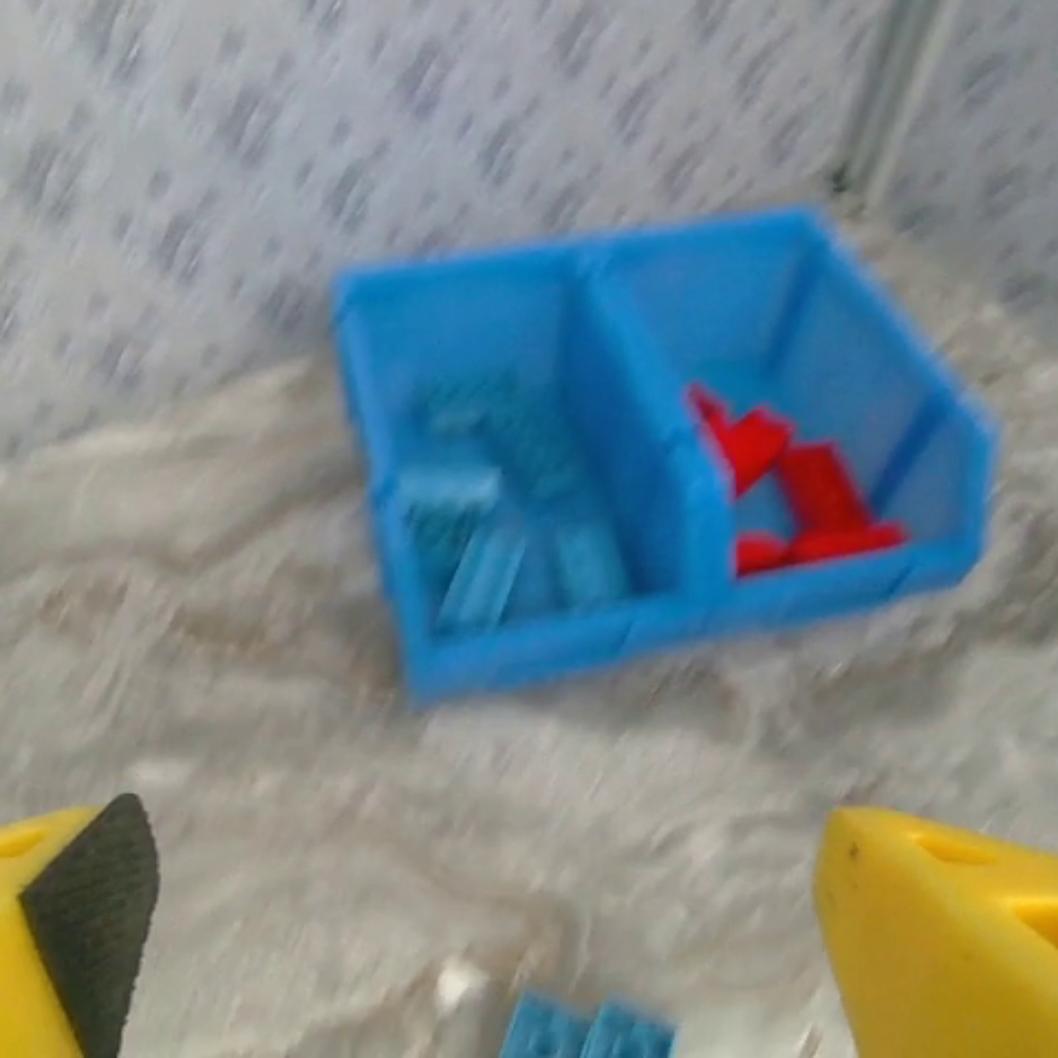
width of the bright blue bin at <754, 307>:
30.6 cm
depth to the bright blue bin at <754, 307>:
58.1 cm
